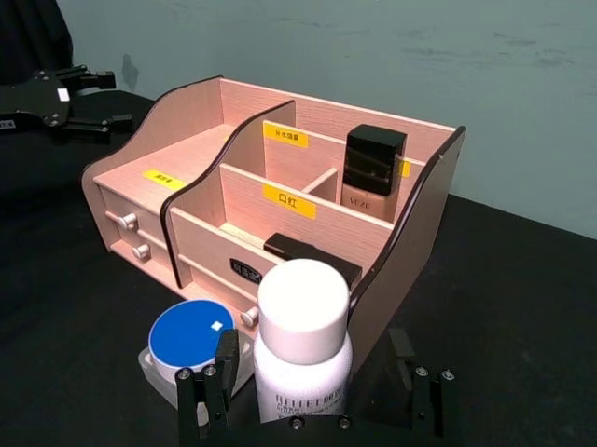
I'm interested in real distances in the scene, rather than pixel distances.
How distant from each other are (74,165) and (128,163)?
24.3 cm

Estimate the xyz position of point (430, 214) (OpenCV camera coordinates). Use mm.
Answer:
(107, -7, 293)

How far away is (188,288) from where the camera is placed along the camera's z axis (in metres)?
0.329

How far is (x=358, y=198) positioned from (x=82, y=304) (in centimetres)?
25.4

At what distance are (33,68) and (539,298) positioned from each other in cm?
108.4

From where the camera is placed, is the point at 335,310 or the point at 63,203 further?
the point at 63,203

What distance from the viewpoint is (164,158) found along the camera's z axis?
36.9 centimetres

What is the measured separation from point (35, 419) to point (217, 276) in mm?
149

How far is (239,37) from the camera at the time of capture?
1.895 ft

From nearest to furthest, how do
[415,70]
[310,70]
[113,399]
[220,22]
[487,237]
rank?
[113,399]
[487,237]
[415,70]
[310,70]
[220,22]

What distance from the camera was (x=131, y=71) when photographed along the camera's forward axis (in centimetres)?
79.7

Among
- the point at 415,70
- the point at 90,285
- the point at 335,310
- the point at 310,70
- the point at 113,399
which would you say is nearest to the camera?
the point at 335,310

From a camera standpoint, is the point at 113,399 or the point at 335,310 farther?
the point at 113,399

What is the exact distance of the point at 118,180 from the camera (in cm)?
33.3

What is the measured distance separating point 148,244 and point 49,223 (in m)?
0.162

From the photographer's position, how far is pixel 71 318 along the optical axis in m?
0.307

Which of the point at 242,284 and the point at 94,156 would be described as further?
the point at 94,156

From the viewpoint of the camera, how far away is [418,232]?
0.274 meters

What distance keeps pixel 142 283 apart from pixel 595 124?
0.470 meters

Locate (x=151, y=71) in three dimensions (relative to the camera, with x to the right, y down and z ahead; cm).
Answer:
(-29.9, -31.6, 75.4)

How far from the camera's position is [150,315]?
31.0cm

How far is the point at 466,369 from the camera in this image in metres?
0.271

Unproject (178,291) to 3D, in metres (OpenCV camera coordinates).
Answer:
(-0.105, 0.060, 0.328)
